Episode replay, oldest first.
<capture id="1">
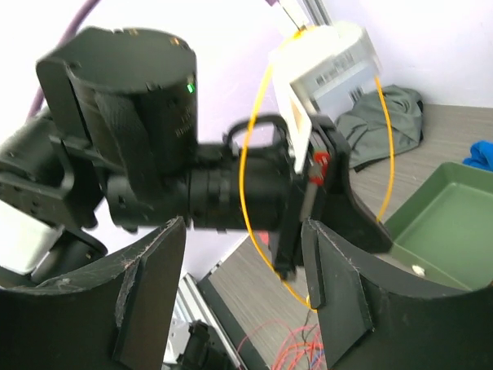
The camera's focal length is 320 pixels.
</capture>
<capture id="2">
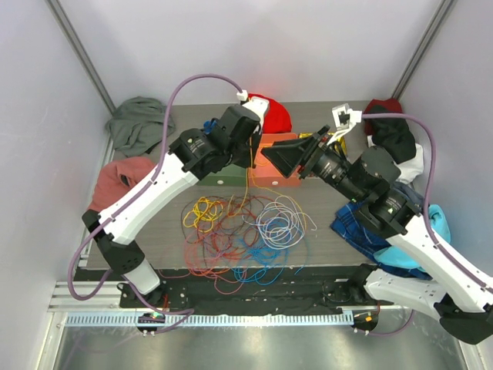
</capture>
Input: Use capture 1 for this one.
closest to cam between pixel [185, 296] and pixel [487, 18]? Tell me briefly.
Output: That's pixel [487, 18].
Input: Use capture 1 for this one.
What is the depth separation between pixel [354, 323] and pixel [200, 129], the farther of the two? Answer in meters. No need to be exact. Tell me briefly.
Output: Close to 0.71 metres.
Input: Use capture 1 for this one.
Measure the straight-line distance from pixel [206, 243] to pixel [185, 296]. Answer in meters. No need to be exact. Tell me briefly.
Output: That's roughly 0.15 metres.
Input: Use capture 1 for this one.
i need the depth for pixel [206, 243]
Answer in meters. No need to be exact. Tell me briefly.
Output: The depth is 0.89 metres.
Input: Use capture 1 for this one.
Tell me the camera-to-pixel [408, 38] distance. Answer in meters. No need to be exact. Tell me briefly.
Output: Approximately 0.70 metres.
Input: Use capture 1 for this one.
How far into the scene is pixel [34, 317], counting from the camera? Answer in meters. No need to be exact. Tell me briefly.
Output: 0.05 metres.
